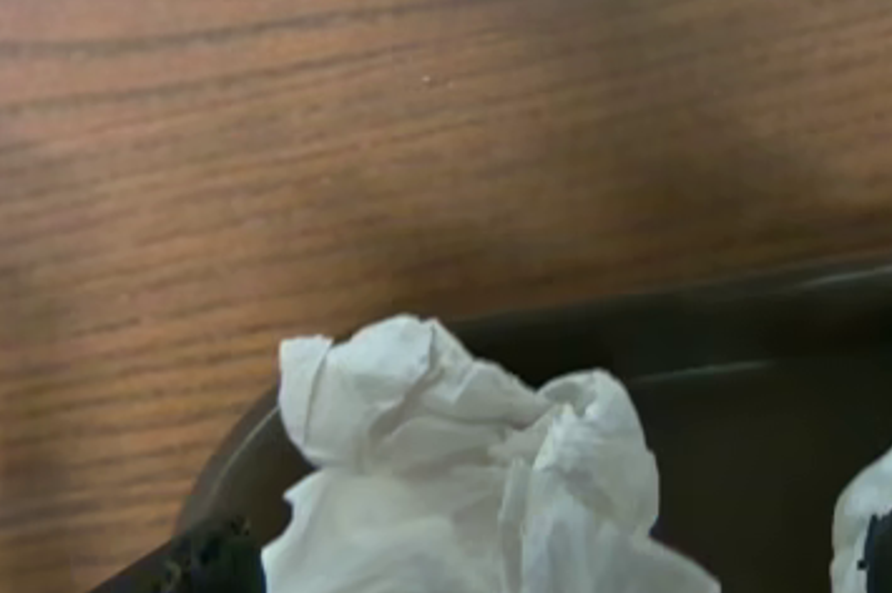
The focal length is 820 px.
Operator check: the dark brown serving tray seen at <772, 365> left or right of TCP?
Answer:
right
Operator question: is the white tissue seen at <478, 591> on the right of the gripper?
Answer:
no
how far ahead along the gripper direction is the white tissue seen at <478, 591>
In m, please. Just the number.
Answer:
0.016
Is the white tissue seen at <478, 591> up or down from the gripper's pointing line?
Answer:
down
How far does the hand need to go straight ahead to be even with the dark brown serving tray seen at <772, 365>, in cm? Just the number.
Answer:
6.0
